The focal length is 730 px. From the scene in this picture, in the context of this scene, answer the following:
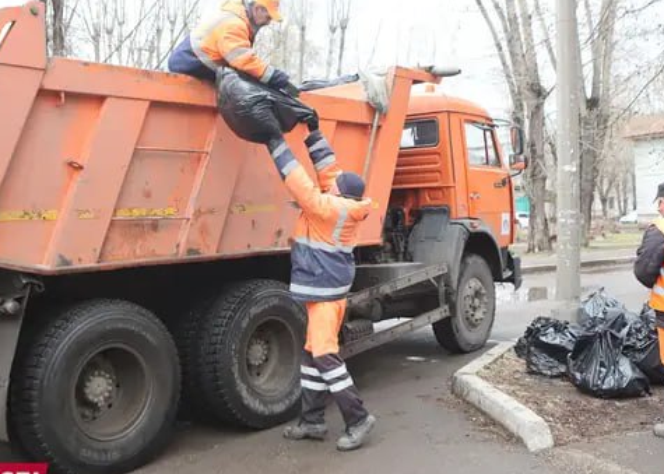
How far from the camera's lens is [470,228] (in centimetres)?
695

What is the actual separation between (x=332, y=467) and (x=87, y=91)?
244cm

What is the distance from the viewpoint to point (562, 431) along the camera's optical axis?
14.5ft

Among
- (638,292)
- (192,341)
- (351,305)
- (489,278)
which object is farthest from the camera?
(638,292)

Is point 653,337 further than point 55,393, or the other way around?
point 653,337

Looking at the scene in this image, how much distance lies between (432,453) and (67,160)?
261 centimetres

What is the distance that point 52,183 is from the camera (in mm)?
3841

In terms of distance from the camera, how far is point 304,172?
430 centimetres

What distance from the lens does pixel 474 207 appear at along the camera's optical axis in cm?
723

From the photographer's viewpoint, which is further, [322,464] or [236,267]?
[236,267]

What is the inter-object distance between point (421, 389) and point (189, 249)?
7.84 ft

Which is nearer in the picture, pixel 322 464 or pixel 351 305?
pixel 322 464

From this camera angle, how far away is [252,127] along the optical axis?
14.0 ft

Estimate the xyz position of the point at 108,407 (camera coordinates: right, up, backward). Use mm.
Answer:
(-1255, -952, -4166)

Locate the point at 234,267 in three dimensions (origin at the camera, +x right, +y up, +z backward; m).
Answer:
(-0.67, -0.21, -5.06)

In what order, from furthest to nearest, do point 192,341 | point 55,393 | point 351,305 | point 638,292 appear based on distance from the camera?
point 638,292 → point 351,305 → point 192,341 → point 55,393

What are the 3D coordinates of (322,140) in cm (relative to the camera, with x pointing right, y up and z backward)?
(-7, 65, -485)

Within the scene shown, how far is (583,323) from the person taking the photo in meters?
5.82

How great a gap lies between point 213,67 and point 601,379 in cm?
332

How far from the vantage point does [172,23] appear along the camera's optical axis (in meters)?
19.9

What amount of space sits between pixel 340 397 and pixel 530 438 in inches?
43.5

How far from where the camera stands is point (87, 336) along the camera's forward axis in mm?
3879

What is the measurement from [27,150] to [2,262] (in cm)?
58
